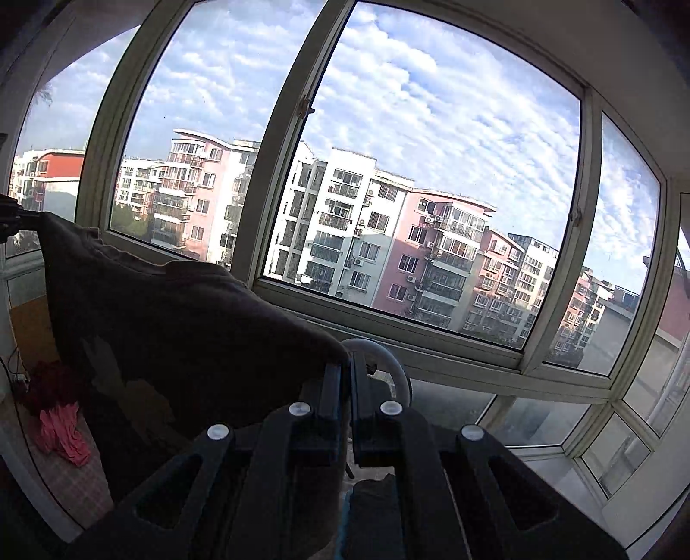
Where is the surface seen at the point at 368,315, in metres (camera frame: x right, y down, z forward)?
(0.059, 0.071, 0.689)

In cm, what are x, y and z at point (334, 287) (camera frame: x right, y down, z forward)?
(-2.9, -0.2, 70.2)

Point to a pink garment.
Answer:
[61,431]

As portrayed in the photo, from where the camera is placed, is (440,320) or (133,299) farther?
(440,320)

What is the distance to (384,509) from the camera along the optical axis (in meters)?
0.459

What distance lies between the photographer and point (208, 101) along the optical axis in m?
0.541

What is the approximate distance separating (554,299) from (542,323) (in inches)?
3.33

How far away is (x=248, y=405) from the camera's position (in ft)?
0.382

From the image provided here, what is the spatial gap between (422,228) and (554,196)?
455mm

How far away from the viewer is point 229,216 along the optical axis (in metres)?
0.639

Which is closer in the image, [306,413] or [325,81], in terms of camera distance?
[306,413]

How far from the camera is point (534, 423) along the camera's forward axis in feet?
2.729

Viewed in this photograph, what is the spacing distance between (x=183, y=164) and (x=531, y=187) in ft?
3.274

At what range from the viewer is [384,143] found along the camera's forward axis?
0.585m

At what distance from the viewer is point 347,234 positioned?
0.662 metres

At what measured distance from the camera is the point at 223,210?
2.083 feet

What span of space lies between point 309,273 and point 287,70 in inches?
22.22

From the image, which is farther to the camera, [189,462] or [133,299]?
[133,299]
